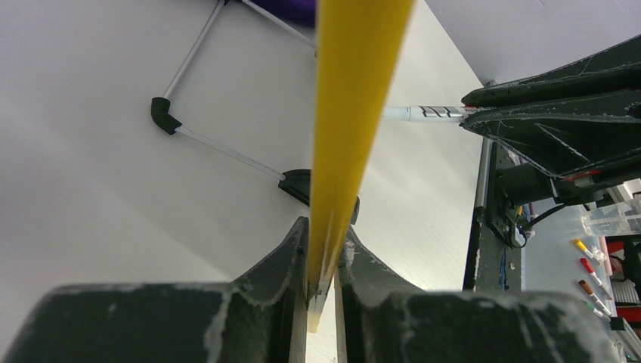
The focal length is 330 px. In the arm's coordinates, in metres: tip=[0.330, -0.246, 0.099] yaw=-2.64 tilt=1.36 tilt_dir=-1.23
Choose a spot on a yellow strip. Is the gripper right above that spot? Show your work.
Yellow strip: pixel (361, 24)
Going straight down, the gripper lands at: (238, 257)
Error right in the picture ≈ -0.064 m, after correcting for the viewing angle (in raw pixels, the point is right of the landing spot)
Error up in the picture ≈ -0.011 m, after correcting for the viewing angle (in raw pixels, the point is above the landing spot)
Picture right, in the arm's axes = (cos(yaw), sin(yaw)) = (cos(-2.64), sin(-2.64)) = (-0.877, -0.481)
Picture up, in the arm's axes = (-sin(yaw), cos(yaw)) = (0.481, -0.877)
Move = error right × picture right + error up × picture up = -0.064 × (-0.877, -0.481) + (-0.011) × (0.481, -0.877) = (0.051, 0.040) m
Target = tip + move = (0.330, -0.246) + (0.051, 0.040) = (0.381, -0.206) m
Length of the move = √(0.051² + 0.040²) = 0.065 m
Lined up (within 0.02 m)? 0.065 ≥ 0.02, so no
